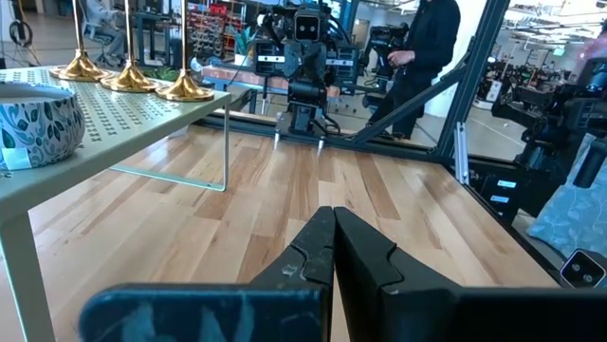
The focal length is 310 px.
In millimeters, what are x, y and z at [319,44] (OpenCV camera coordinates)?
(24, -224, 530)

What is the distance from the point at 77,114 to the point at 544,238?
10.184ft

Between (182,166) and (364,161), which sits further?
(364,161)

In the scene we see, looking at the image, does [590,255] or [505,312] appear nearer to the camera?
[505,312]

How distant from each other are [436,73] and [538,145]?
133.2 centimetres

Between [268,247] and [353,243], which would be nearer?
[353,243]

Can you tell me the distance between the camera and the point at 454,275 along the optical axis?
1.250 feet

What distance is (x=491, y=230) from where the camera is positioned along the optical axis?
0.503 m

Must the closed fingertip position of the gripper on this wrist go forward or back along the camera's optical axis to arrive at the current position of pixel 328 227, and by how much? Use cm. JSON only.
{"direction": "back", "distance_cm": 2.2}

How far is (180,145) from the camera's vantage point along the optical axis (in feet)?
2.026

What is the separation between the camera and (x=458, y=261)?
16.03 inches

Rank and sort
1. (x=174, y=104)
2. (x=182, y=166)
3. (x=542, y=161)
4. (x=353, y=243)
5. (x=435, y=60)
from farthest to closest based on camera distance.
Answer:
(x=435, y=60) → (x=542, y=161) → (x=182, y=166) → (x=174, y=104) → (x=353, y=243)

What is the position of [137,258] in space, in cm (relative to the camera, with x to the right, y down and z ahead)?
(-17.7, 9.0, 32.3)

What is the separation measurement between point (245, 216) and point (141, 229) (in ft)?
0.421

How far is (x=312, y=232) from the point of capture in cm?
8.5

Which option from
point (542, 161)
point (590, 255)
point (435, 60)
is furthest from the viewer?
point (435, 60)

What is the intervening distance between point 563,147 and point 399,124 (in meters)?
0.395

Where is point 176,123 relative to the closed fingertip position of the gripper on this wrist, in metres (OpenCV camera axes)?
(-0.131, -0.067, 0.179)

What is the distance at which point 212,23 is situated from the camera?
411.2 cm

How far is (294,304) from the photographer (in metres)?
0.035

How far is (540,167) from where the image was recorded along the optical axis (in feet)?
2.566

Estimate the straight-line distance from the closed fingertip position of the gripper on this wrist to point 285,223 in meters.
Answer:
0.322

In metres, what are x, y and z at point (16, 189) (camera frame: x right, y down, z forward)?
(-0.139, 0.008, 0.146)

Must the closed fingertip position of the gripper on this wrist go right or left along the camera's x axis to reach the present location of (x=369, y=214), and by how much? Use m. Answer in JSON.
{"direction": "right", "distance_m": 0.091}

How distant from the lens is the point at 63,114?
0.542 ft

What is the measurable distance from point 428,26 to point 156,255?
6.588 ft

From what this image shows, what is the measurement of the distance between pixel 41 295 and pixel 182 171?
0.362 m
